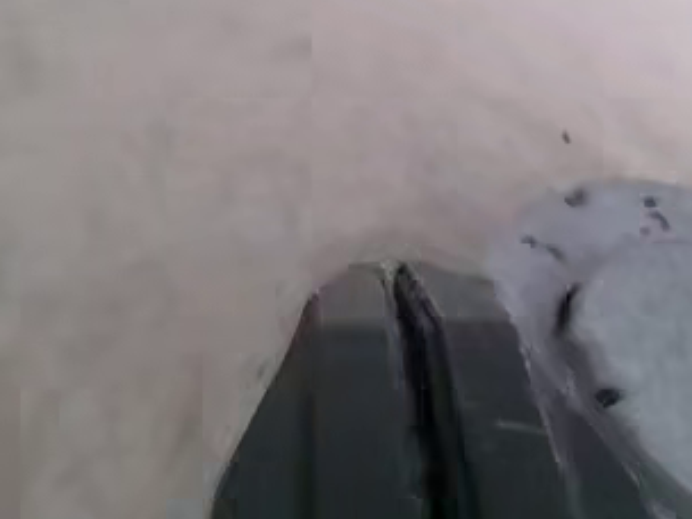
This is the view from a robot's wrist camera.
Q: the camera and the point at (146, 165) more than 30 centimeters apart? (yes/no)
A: no
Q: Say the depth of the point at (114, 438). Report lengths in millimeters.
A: 145 millimeters
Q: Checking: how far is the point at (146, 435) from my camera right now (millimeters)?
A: 148 millimeters
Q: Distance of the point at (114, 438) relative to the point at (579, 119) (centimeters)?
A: 21.8 centimeters
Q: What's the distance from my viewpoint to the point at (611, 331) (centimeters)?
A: 16.1 centimeters
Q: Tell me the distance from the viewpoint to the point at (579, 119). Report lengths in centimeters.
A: 31.1 centimeters
